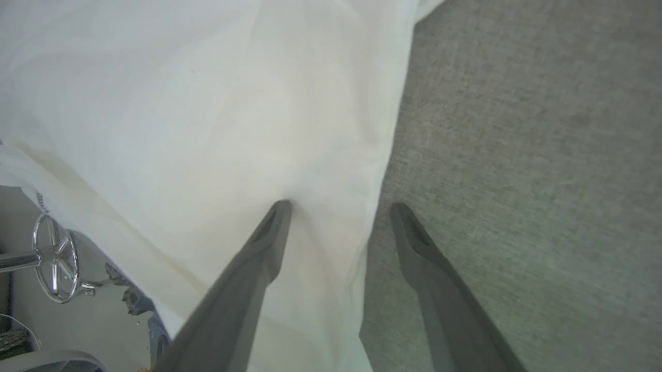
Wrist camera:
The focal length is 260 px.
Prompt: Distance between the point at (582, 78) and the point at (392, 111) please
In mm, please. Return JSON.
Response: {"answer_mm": 54}

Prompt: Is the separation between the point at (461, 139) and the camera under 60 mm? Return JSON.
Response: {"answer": false}

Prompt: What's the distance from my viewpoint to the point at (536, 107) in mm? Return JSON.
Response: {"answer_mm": 75}

